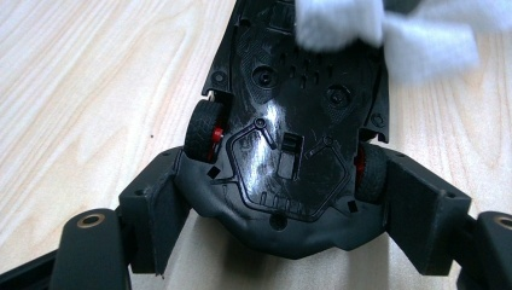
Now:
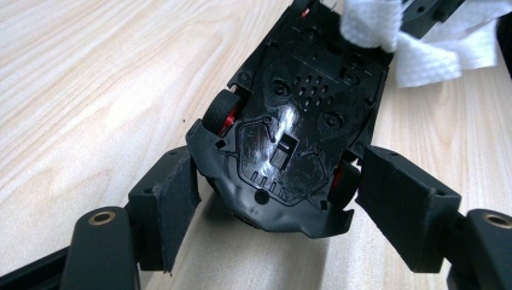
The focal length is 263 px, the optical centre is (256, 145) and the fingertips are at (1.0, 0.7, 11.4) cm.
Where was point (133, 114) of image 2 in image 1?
[101, 141]
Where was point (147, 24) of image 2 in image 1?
[108, 40]
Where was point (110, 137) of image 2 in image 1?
[82, 171]
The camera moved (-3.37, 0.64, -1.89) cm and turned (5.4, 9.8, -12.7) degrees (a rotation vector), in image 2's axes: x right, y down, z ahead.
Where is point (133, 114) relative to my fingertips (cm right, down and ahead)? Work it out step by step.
Match in image 1: (101, 141)
Lens distortion: small
Without the rotation = (101, 141) rotated by (-5.4, -9.8, 12.7) degrees = (37, 123)
Parallax in x = 37 - 133 = -96 px
Pixels from centre = 37 - 256 = -219 px
Depth = (focal length * move right - pixels from centre * move ahead) / parallax = (263 * (-3.37) - (-219) * (-1.89)) / (-96) = (-886.31 - 413.91) / (-96) = -1300.22 / (-96) = 13.5 cm
Right of the camera = (x - centre x) * depth / focal length = (133 - 256) * 13.5 / 263 = -6.3 cm
Down from the camera = (y - centre y) * depth / focal length = (114 - 145) * 13.5 / 263 = -1.6 cm
From the fingertips = (right, down, depth) - fingertips = (-6.3, -1.6, 13.5) - (1.0, 0.7, 11.4) = (-7.3, -2.3, 2.1) cm
Is that point where the fingertips would close? no
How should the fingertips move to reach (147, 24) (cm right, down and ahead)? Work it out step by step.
Match in image 1: (108, 40)
Lens distortion: small
Without the rotation = (108, 40) rotated by (-5.4, -9.8, 12.7) degrees = (77, 21)
Parallax in x = 77 - 147 = -70 px
Pixels from centre = 77 - 256 = -179 px
Depth = (focal length * move right - pixels from centre * move ahead) / parallax = (263 * (-3.37) - (-179) * (-1.89)) / (-70) = (-886.31 - 338.31) / (-70) = -1224.62 / (-70) = 17.5 cm
Right of the camera = (x - centre x) * depth / focal length = (147 - 256) * 17.5 / 263 = -7.3 cm
Down from the camera = (y - centre y) * depth / focal length = (24 - 145) * 17.5 / 263 = -8.1 cm
From the fingertips = (right, down, depth) - fingertips = (-7.3, -8.1, 17.5) - (1.0, 0.7, 11.4) = (-8.3, -8.8, 6.1) cm
Is that point where the fingertips would close? no
